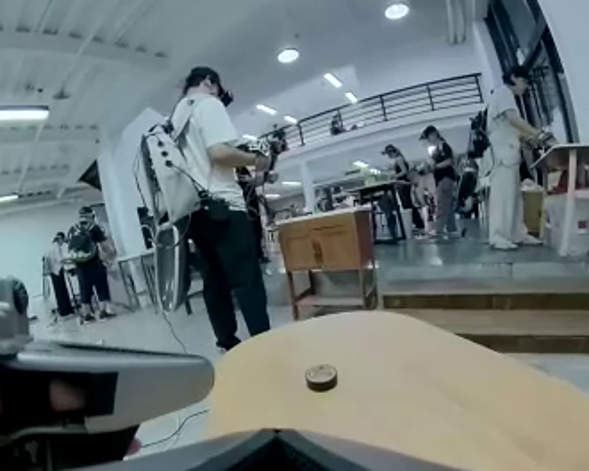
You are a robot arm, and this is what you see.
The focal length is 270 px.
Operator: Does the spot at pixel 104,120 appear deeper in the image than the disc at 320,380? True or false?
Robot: true
